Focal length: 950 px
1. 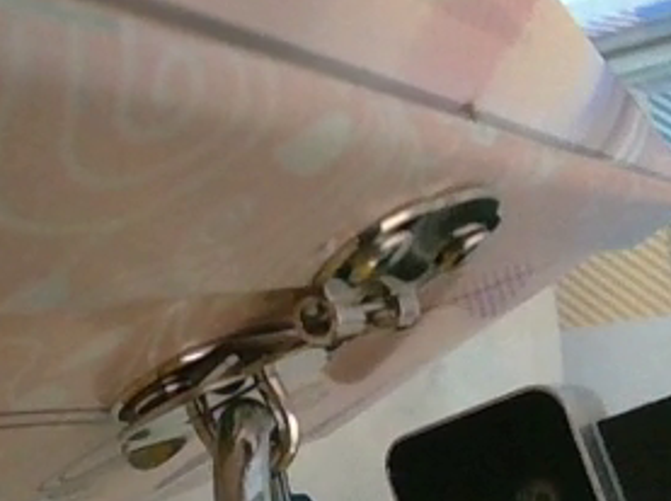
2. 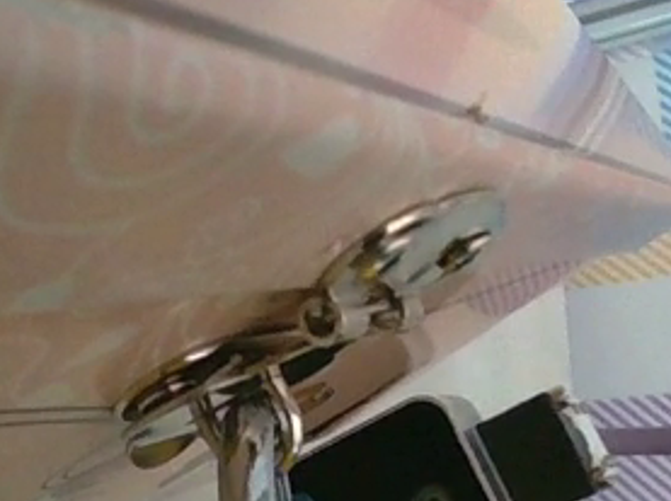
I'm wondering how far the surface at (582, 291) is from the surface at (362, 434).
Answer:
58.7 cm.
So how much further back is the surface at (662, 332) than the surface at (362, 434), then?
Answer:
52.3 cm.
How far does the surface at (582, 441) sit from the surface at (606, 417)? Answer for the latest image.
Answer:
56.0 cm.
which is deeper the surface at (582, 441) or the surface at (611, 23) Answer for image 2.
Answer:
The surface at (611, 23).
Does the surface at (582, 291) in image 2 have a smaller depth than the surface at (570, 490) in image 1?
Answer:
Nope.
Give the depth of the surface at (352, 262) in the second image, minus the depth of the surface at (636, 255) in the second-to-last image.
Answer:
-66.7 cm.
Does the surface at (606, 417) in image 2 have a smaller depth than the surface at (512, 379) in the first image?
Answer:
Nope.
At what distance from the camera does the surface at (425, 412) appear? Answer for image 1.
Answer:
44.2 cm.
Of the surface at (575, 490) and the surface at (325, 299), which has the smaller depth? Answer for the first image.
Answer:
The surface at (325, 299).
